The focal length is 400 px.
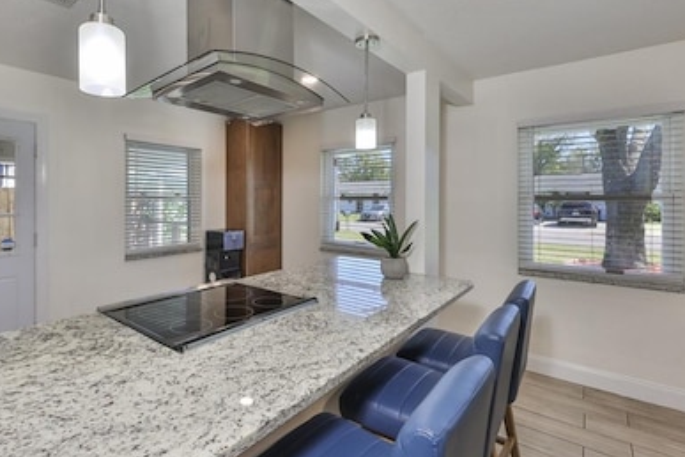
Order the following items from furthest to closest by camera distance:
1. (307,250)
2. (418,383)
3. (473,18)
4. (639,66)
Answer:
(307,250) > (639,66) > (473,18) > (418,383)

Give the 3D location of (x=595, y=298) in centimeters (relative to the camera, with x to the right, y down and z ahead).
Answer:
(170, 46, 326)

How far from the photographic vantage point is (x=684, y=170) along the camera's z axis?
296 cm

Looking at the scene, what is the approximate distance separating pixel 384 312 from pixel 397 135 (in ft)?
8.49

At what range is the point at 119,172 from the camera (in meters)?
3.29

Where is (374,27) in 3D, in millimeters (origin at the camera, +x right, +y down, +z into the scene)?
(132, -991, 1953)

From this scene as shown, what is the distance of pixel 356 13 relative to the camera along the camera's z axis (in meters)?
1.80

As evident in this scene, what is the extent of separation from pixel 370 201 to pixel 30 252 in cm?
303

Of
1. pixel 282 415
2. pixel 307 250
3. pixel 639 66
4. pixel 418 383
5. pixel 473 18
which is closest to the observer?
pixel 282 415

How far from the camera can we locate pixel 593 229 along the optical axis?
3.23 metres

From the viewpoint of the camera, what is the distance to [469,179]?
3.60 meters

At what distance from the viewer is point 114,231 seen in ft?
10.8

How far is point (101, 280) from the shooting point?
323 cm

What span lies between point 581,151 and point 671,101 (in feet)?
1.76

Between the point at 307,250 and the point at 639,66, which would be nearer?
the point at 639,66

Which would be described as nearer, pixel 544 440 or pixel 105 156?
pixel 544 440

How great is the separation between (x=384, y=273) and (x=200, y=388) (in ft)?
5.07

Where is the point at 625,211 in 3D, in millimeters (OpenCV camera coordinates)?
(1845, -142, 3127)

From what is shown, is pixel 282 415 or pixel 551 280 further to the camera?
pixel 551 280

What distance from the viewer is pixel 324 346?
4.12 ft

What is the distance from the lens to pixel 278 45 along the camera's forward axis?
1.92 m

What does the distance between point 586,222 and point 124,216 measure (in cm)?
367

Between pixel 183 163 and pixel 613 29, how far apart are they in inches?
139
